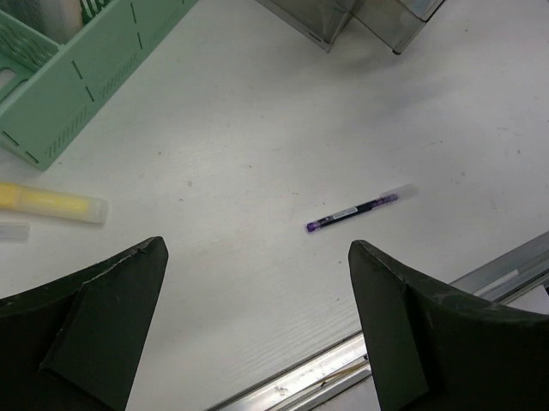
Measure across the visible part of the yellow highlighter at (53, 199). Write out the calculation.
Physical size ~ 2.2 cm
Edge pixels: (51, 215), (55, 191)
Apparent size = sqrt((55 - 51)**2 + (215 - 191)**2) = 24 px
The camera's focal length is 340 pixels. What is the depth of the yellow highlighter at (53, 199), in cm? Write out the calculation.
Depth = focal length * physical size / apparent size = 340 * 2.2 / 24 = 31.2 cm
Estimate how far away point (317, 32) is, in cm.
42.1
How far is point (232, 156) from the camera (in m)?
0.365
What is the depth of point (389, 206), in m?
0.384
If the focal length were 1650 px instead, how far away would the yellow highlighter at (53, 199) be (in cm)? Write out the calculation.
Depth = focal length * physical size / apparent size = 1650 * 2.2 / 24 = 151.3 cm
